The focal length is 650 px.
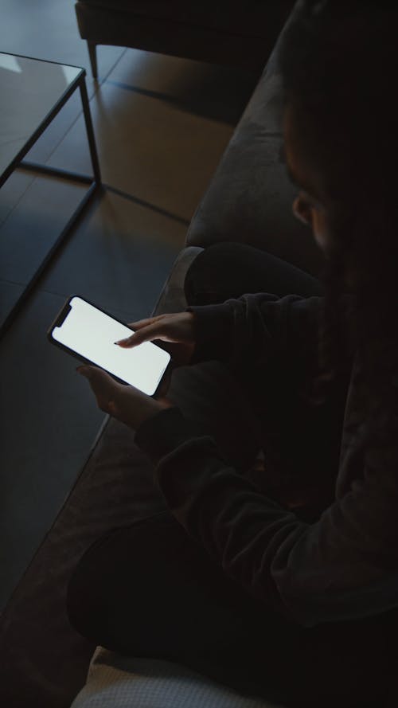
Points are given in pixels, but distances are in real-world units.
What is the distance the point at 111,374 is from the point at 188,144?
4.08ft

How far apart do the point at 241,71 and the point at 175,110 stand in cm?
32

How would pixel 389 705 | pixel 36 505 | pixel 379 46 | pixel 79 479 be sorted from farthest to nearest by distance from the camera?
pixel 36 505 > pixel 79 479 > pixel 389 705 > pixel 379 46

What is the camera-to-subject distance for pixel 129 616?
2.72 ft

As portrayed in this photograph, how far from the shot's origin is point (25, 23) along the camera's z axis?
2445 mm

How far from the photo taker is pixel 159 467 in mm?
812

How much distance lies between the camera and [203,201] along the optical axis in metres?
1.43

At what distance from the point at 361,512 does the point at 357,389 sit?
13 cm

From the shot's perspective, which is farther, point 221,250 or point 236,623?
point 221,250

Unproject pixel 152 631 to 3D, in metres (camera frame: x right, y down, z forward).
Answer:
(-0.06, 0.35, 0.82)

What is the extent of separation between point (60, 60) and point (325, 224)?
2.04m

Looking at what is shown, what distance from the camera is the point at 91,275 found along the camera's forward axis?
5.78 ft

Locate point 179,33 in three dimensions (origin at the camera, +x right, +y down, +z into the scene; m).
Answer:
(-0.06, -0.98, 2.00)

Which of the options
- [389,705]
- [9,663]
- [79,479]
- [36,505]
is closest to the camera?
[389,705]

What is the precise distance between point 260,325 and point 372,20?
0.56 metres

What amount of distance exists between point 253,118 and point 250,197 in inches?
11.2

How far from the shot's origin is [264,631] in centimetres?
80

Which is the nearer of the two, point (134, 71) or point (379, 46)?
point (379, 46)

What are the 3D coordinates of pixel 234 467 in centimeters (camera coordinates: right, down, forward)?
(6, 18, 105)

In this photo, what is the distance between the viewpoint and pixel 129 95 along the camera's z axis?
2221mm

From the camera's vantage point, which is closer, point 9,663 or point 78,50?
point 9,663

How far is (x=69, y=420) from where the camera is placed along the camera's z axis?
1.50m

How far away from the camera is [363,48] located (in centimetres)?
50
